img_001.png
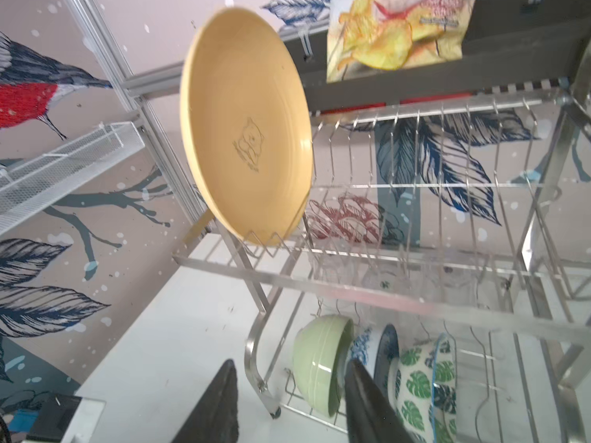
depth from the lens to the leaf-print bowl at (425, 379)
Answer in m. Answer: Approximately 0.259 meters
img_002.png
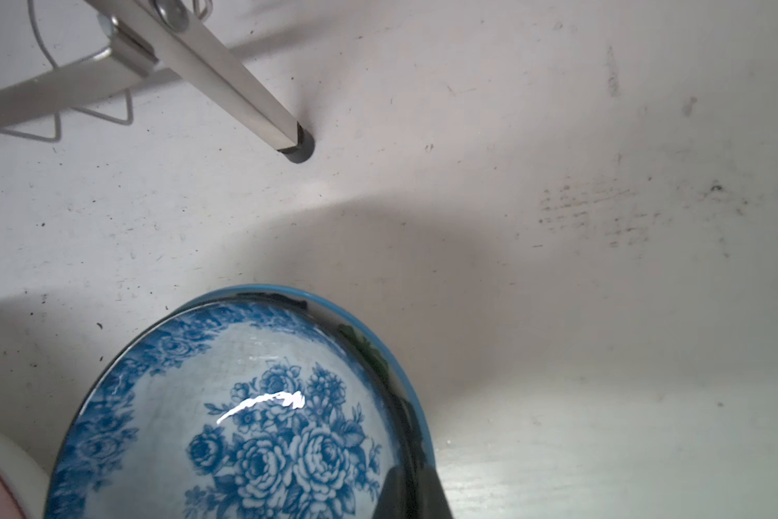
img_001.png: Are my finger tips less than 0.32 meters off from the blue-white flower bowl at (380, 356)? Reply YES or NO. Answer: YES
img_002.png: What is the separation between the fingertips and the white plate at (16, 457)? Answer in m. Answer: Approximately 0.192 meters
